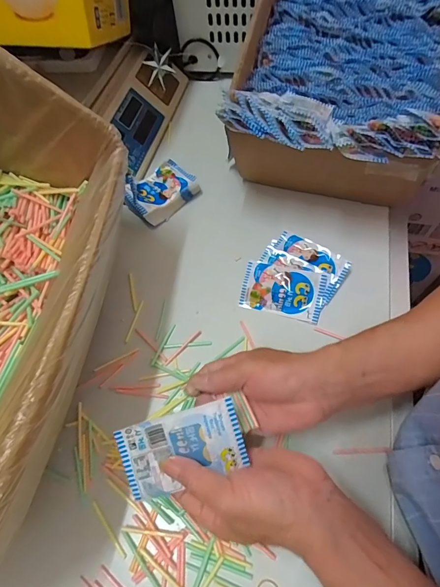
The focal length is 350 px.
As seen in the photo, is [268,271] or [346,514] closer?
[346,514]

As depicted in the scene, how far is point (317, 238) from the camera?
534 mm

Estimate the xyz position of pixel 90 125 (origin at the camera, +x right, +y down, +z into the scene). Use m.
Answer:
(-0.129, -0.167, 0.350)

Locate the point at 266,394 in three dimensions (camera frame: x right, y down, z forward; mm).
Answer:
(42, 93, 324)

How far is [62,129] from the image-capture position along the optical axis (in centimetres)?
35.6

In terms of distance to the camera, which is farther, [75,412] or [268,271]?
[268,271]

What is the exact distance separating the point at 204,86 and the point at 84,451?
2.316ft

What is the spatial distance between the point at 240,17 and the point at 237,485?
734 millimetres

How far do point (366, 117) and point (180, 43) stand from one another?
424 millimetres

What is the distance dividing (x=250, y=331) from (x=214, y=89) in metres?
0.548

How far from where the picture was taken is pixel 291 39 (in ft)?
1.674

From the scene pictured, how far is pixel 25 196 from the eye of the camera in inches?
16.43

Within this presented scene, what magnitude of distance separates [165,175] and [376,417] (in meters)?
0.452

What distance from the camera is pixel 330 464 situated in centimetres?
38.3

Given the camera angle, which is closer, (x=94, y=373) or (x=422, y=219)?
(x=94, y=373)

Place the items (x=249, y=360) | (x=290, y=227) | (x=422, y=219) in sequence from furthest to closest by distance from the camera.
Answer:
(x=422, y=219) > (x=290, y=227) > (x=249, y=360)

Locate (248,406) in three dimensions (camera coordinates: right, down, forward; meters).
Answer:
(0.028, 0.109, 0.342)

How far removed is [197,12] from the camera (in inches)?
25.00

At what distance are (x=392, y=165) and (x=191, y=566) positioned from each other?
48.7cm

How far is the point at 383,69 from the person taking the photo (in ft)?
1.619

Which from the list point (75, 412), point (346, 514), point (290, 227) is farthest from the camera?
point (290, 227)

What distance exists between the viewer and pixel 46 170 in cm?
41.2

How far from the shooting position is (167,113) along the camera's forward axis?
26.18 inches
